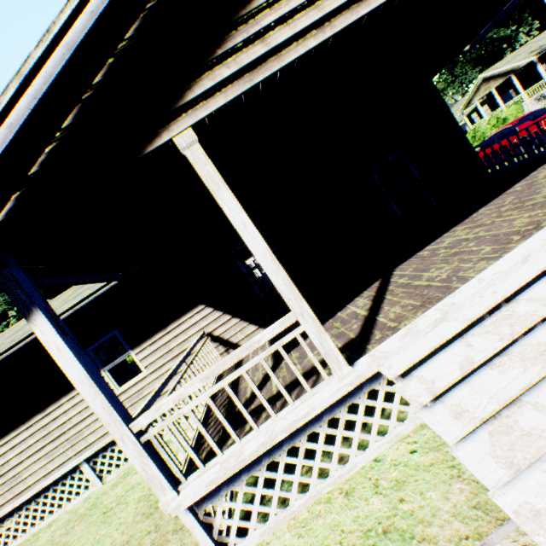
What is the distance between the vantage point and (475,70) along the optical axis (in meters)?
58.2

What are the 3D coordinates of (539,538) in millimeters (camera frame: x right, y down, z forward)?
(1804, 1799, 1848)

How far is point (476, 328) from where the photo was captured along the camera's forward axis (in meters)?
3.12

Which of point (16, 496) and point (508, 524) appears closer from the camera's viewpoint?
point (508, 524)

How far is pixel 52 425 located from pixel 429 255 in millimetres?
10894

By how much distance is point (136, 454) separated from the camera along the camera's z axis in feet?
10.3

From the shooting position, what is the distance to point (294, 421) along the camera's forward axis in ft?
10.3

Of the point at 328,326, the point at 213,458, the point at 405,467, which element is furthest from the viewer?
the point at 328,326

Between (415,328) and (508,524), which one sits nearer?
(508,524)

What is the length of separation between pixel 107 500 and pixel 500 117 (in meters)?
36.5

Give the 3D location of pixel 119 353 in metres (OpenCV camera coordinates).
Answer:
(-9.94, 5.23, 17.72)

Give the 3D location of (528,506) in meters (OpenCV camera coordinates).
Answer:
(1.89, 1.73, 2.02)

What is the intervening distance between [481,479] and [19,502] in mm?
11541

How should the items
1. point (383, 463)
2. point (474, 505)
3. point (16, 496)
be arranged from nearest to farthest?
point (474, 505), point (383, 463), point (16, 496)

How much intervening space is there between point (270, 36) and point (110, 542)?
28.5ft

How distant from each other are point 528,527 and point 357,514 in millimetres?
1535

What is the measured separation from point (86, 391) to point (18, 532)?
952 centimetres

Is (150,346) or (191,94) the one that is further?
(150,346)

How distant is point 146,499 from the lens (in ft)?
19.0

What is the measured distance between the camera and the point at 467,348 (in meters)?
2.93

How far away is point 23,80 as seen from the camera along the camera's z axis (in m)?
2.42

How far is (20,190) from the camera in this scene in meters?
3.00

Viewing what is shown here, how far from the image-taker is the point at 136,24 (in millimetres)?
3045
